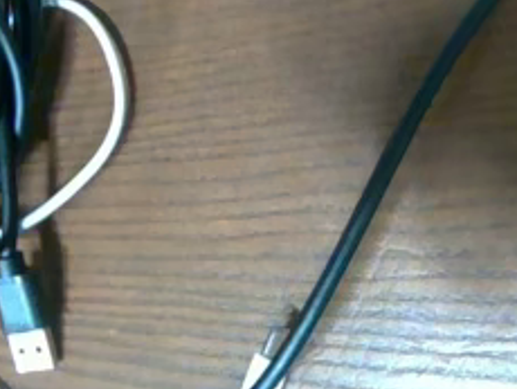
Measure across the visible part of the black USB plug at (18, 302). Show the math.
Actual size ≈ 3.3 cm
Opposite edges: (6, 260), (37, 370)
Apparent size = √((37 − 6)² + (370 − 260)²) = 114 px
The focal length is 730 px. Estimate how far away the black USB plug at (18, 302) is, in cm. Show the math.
Distance = focal length × actual size ÷ apparent size = 730 × 3.3 ÷ 114 = 21.1 cm
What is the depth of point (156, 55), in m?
0.207
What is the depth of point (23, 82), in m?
0.213
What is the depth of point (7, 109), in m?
0.215
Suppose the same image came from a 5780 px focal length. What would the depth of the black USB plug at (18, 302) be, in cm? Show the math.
Distance = focal length × actual size ÷ apparent size = 5780 × 3.3 ÷ 114 = 167.3 cm
